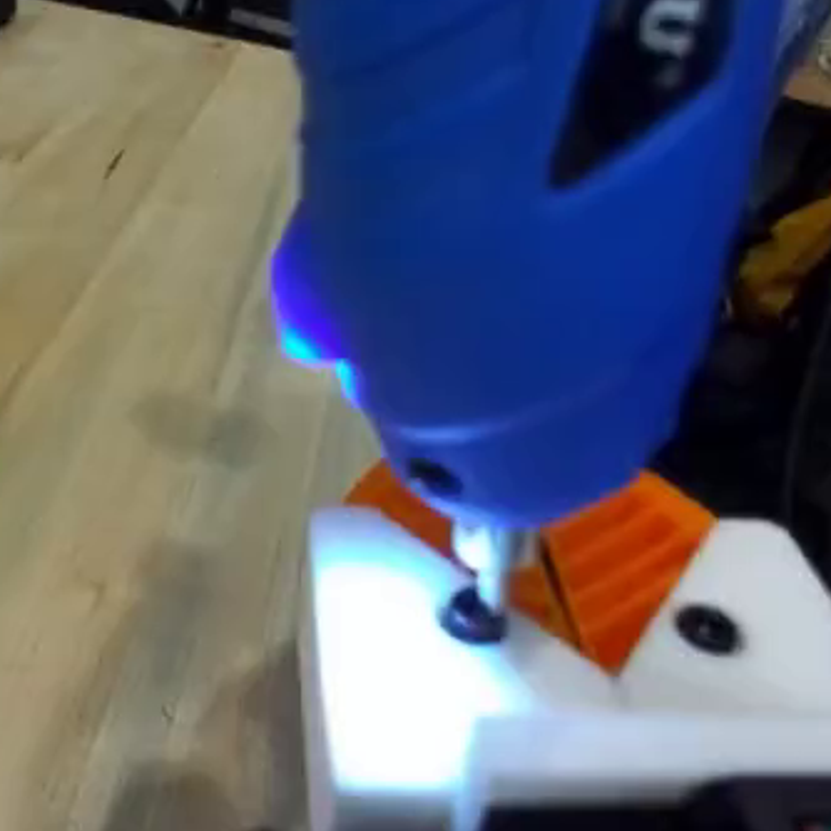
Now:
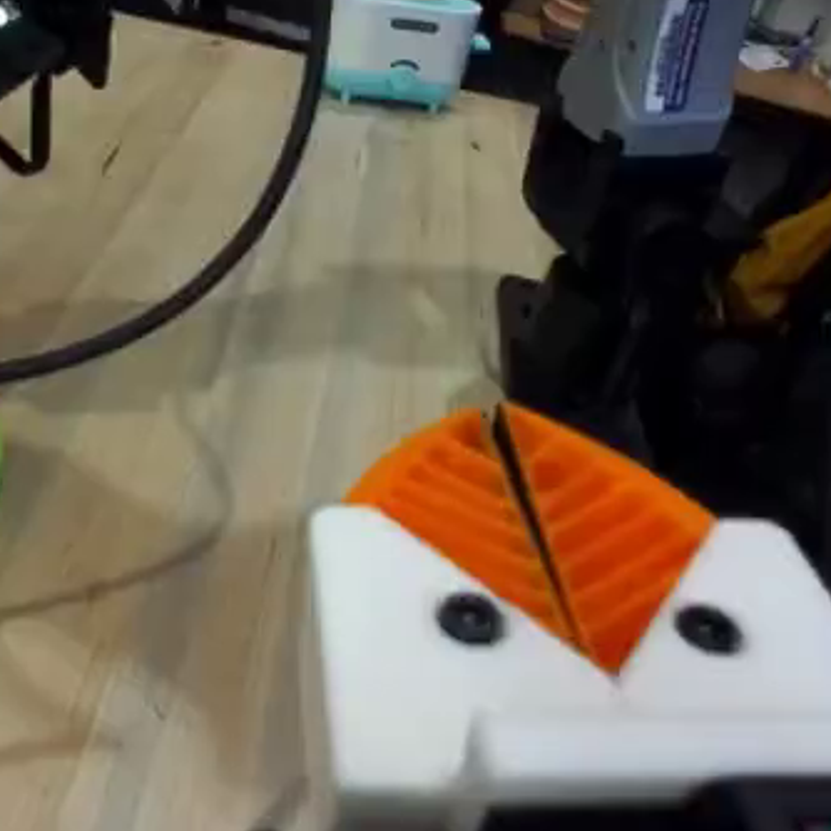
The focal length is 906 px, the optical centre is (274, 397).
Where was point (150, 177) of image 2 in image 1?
[153, 180]
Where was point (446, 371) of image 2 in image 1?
hidden
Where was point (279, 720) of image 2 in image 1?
[285, 720]
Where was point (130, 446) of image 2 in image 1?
[135, 449]
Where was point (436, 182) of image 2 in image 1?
hidden
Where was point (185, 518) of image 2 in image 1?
[190, 520]
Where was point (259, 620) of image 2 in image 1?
[265, 621]
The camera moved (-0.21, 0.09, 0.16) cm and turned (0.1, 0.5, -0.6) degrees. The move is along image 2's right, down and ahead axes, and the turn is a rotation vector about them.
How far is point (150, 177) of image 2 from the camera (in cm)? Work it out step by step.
In image 1: (153, 180)
Lens distortion: small
Corrected for the turn = (153, 180) rotated by (-0.1, -0.5, 0.6) degrees = (147, 180)
Shift in x = 147 - 150 = -3 px, too small to triangulate
Depth by eye ≈ 62.8 cm
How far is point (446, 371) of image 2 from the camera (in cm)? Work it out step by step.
In image 1: hidden, so can't triangulate
Depth by eye ≈ 49.9 cm
